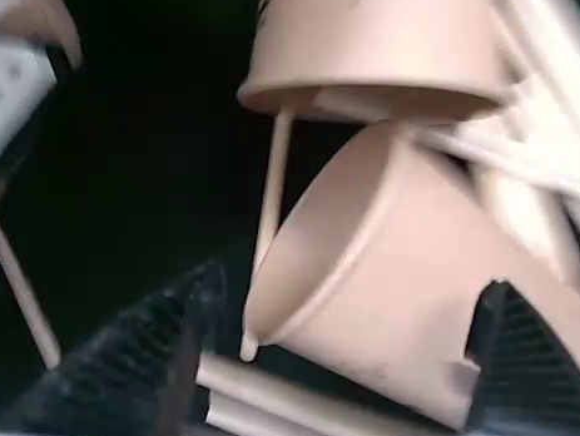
### Determine whether the spot at pixel (100, 79) or the spot at pixel (262, 377) is closer to the camera. Reply in plain English.
The spot at pixel (100, 79) is in front.

### how far is the spot at pixel (118, 420) from the spot at pixel (262, 377) in real life
Reply in plain English.
Around 13.1 cm, point to point.

### Camera-to-spot at pixel (118, 420) range? Reply in plain English.
8.6 cm from the camera.

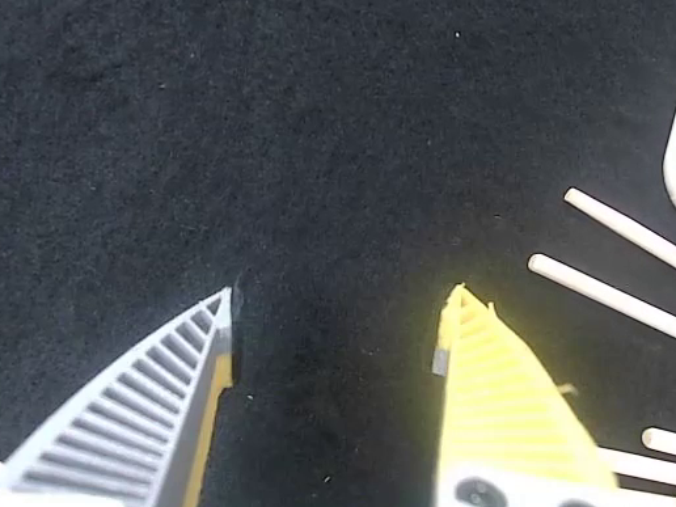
### how far is the spot at pixel (64, 43) from the spot at pixel (586, 254) in real life
Reply in plain English.
Around 17.1 cm, point to point.

### Camera-to-spot at pixel (203, 30) range? Reply in plain English.
18.2 cm from the camera.

